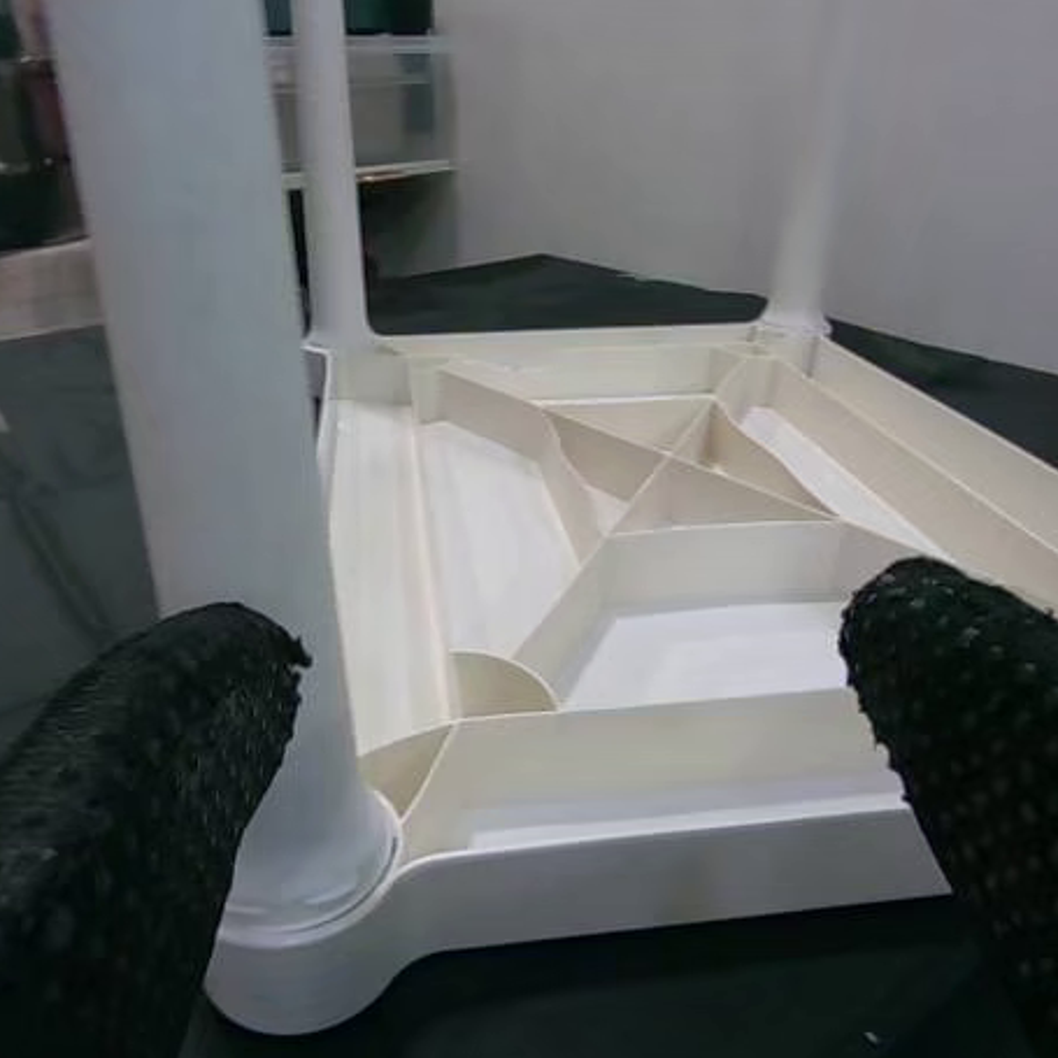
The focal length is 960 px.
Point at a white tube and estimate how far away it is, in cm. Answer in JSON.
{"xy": [166, 89], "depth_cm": 15.2}
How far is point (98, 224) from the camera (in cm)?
16.2
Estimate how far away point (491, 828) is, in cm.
23.3
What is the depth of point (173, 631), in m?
0.09
